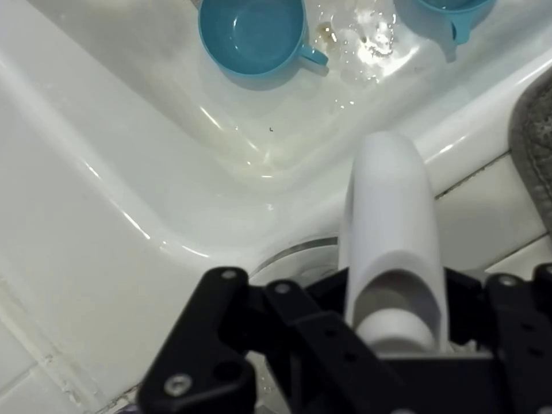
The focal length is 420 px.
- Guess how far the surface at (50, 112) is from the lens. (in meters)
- Approx. 0.290 meters
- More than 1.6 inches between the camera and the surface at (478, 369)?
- Yes
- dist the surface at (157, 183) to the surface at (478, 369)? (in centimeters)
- Approx. 27.5 centimeters
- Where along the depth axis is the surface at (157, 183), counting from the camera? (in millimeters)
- Approx. 324 millimeters
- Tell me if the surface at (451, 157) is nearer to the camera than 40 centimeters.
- Yes
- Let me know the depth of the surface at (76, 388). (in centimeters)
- Approx. 32.7 centimeters
